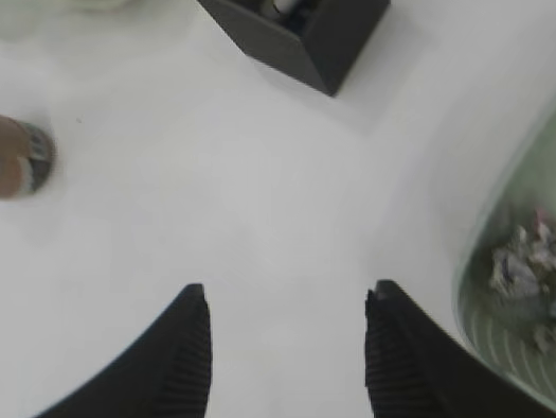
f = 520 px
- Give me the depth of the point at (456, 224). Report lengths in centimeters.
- 30.3 cm, roughly.
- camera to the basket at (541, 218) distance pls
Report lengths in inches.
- Roughly 10.7 in.
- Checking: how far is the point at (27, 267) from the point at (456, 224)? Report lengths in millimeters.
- Roughly 289 mm in a straight line.
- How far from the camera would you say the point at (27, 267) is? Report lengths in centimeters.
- About 37.1 cm from the camera.
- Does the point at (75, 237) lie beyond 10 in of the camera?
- yep
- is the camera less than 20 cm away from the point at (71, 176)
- nope
